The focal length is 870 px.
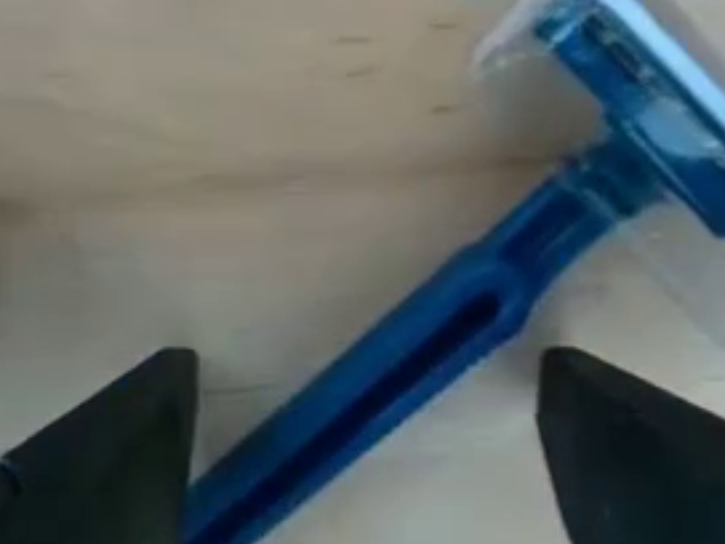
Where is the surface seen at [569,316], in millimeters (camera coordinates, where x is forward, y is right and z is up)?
(113, 26, -6)

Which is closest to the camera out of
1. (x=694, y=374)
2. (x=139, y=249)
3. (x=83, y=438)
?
(x=83, y=438)

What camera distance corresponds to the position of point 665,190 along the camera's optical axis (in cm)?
9.8

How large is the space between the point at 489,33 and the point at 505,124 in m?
0.011

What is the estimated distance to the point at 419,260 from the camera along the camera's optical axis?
105 mm

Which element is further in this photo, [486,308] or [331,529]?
[331,529]

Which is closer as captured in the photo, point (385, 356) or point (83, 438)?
point (83, 438)

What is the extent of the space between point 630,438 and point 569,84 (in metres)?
0.038

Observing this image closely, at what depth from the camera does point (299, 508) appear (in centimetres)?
12.3

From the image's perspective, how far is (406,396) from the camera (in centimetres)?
10.7

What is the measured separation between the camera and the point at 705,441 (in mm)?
80

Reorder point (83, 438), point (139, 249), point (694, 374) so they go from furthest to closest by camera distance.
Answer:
point (694, 374) > point (139, 249) > point (83, 438)

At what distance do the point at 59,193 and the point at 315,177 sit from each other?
0.094 feet

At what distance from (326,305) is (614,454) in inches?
1.46

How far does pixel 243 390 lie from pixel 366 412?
0.016 m

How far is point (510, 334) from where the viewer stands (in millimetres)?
105

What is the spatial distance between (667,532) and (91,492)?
0.050m

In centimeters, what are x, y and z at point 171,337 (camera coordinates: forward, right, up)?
(10.5, -2.4, -0.8)

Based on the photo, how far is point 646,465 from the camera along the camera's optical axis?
3.24 inches

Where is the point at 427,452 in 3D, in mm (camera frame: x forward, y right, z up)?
(121, 9, -25)

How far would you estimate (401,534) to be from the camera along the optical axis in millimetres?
129

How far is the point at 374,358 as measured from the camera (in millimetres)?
106
